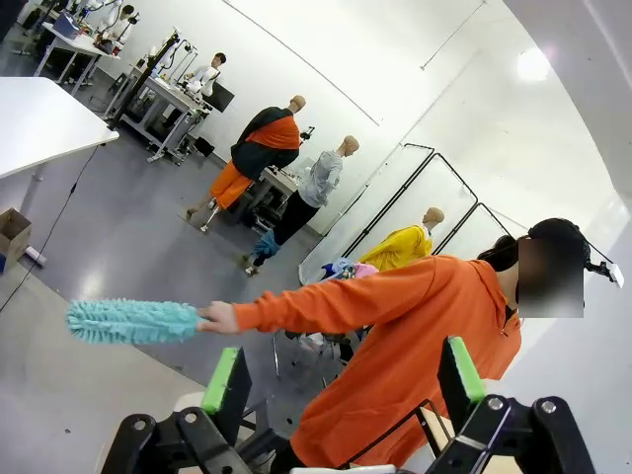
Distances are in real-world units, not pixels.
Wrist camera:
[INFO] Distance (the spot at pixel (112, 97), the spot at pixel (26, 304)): 14.0 ft
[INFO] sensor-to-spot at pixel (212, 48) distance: 16.0 ft
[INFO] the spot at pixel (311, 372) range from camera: 9.2 ft
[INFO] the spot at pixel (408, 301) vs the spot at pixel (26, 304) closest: The spot at pixel (408, 301)
